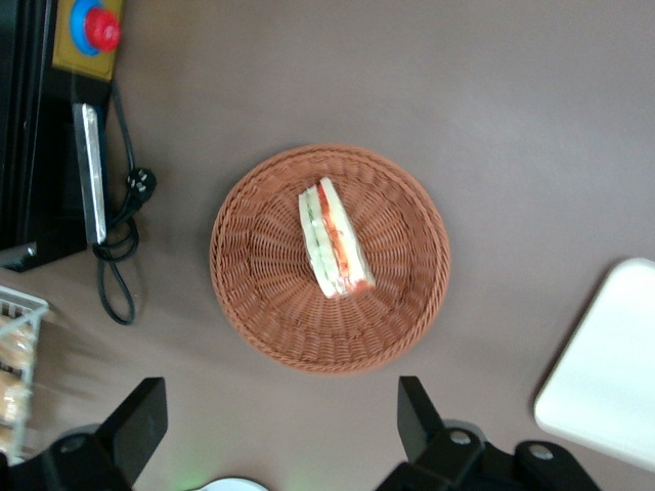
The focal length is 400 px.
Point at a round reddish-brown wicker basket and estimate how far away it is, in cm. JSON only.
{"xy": [271, 299], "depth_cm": 54.7}
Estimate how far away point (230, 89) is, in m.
0.493
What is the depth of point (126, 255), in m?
0.540
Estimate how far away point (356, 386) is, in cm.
58.1
